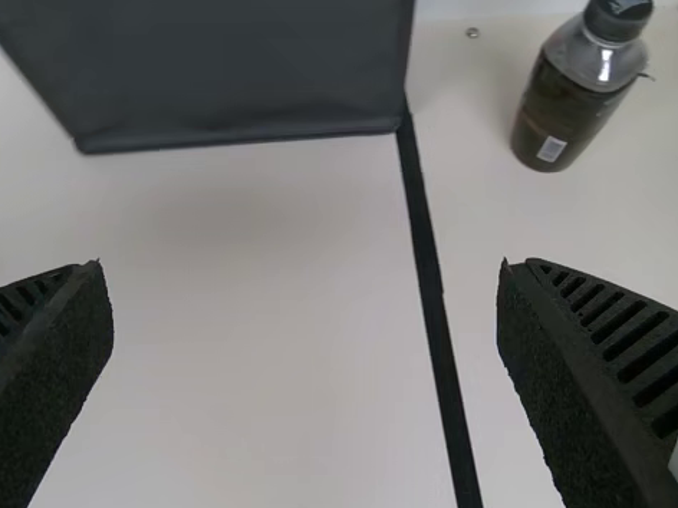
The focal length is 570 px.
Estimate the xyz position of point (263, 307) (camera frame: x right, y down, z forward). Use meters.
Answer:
(-0.059, 0.042, 0.449)

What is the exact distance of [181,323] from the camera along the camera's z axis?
44.3cm

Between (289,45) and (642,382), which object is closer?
(642,382)

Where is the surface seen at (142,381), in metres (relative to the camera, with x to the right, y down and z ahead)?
(-0.147, 0.095, 0.426)

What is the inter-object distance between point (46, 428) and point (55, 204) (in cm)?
45.0

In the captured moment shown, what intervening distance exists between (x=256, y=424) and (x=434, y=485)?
13.3 cm

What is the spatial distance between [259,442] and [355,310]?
4.78 inches

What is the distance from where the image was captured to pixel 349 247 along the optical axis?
47.0 centimetres

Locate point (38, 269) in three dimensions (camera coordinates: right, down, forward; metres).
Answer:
(-0.247, 0.012, 0.464)

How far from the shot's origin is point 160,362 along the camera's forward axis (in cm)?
43.1

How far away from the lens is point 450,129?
518 millimetres

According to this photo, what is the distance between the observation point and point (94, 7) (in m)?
0.37

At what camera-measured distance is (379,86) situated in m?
0.47

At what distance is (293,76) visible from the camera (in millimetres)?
447

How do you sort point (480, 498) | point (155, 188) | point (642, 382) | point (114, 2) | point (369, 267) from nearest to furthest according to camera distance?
point (642, 382), point (114, 2), point (480, 498), point (369, 267), point (155, 188)

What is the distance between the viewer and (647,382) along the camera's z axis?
77 millimetres

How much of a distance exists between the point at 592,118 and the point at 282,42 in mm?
239

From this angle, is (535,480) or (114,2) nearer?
(114,2)

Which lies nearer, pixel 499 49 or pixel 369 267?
pixel 369 267

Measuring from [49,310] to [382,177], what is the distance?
419 mm

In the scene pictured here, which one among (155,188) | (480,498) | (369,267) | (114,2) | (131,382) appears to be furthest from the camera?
(155,188)

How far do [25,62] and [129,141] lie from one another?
11.0 cm

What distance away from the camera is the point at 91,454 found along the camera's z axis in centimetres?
40.4
